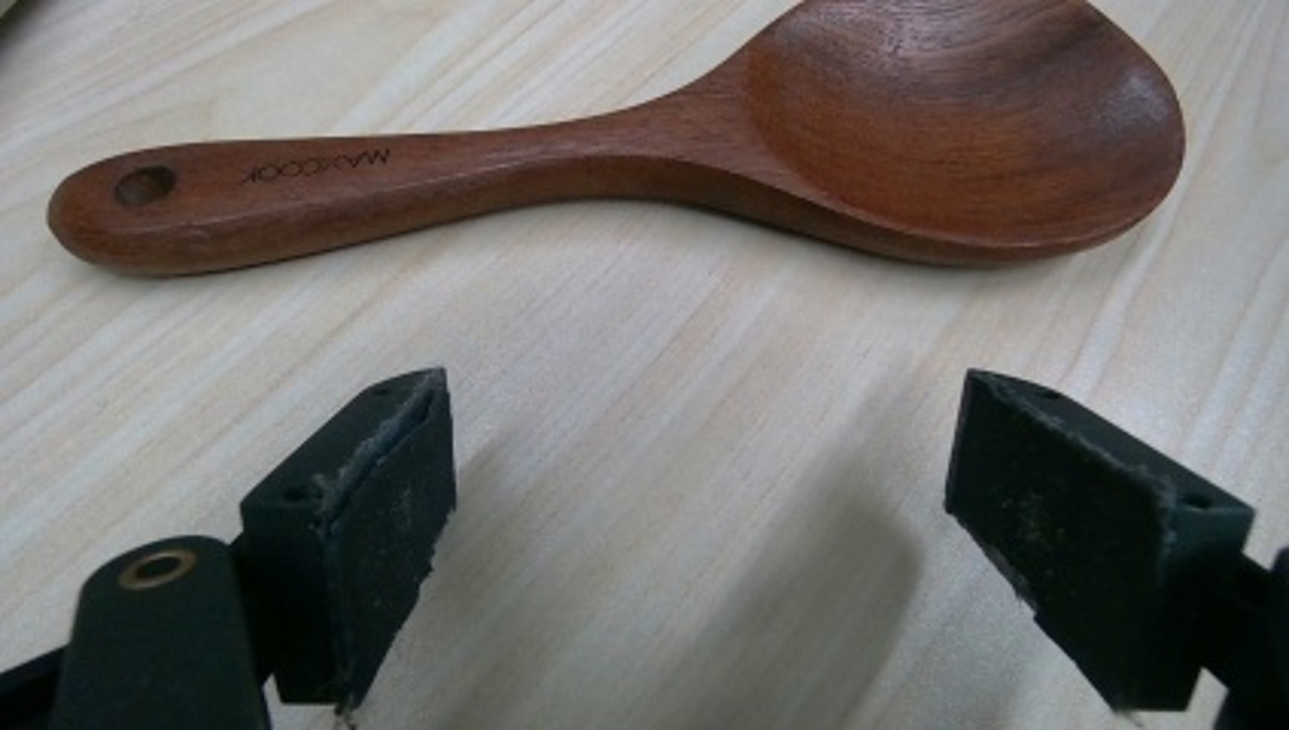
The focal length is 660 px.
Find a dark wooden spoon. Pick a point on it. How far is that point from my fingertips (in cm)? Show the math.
Where the fingertips would meet: at (701, 409), depth ≈ 11.4 cm
Dark wooden spoon: at (639, 144), depth ≈ 12.3 cm
Forward = object depth − fingertip depth = 12.3 − 11.4 = 0.9 cm
Right of the fingertips ≈ -1.1 cm
Down from the fingertips ≈ -4.9 cm
Straight-line distance = √(forward² + right² + down²) = √(0.9² + (-1.1)² + (-4.9)²) = 5.1 cm
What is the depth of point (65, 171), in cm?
12.9
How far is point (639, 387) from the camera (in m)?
0.118
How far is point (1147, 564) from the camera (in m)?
0.063
